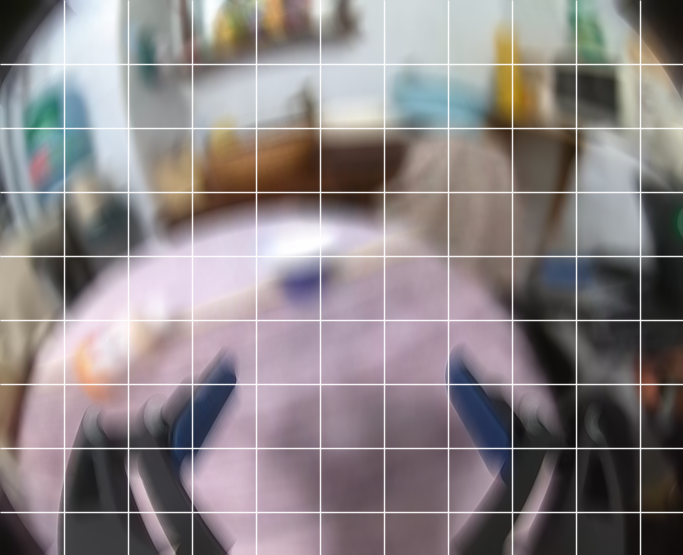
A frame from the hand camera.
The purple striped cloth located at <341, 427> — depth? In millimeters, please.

181 mm

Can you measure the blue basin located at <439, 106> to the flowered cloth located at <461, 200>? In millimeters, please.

286 mm

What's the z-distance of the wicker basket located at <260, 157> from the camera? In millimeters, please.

623 mm

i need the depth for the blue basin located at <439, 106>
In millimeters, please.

581 mm

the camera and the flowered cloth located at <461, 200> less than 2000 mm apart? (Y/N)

Y

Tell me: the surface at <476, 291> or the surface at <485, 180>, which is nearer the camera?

the surface at <476, 291>

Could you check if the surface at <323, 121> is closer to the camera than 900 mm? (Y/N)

Y

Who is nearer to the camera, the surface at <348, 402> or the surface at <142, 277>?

the surface at <348, 402>

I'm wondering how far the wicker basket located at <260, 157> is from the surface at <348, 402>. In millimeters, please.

652 mm

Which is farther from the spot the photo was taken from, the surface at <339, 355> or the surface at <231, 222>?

the surface at <231, 222>

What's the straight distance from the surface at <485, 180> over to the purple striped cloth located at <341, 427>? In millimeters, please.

730 mm

